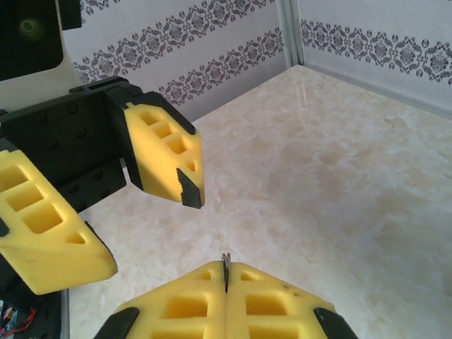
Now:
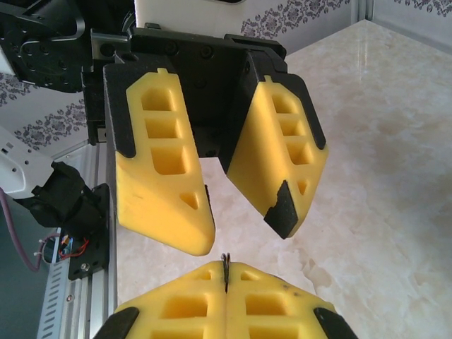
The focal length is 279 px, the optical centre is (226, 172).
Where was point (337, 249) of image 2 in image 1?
[296, 281]
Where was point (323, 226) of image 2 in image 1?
[280, 259]
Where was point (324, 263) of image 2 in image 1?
hidden
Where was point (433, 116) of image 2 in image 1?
[364, 144]
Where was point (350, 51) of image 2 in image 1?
[288, 92]
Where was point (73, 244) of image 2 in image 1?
[18, 317]
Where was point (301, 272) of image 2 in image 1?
hidden
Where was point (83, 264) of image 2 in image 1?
[30, 338]
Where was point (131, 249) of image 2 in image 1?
[86, 312]
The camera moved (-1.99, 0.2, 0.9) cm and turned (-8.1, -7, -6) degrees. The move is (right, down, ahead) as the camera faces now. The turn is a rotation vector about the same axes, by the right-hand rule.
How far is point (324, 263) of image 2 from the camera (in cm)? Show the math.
Match in image 1: hidden, so can't triangulate
Depth ≈ 35.1 cm
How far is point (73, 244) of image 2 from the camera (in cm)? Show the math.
Match in image 1: (18, 317)
Lens distortion: small
With the camera's turn undone = (18, 317) rotated by (8.1, 7, 6) degrees = (66, 244)
Parallax in x = 66 − 73 = -7 px, too small to triangulate
Depth ≈ 49.5 cm
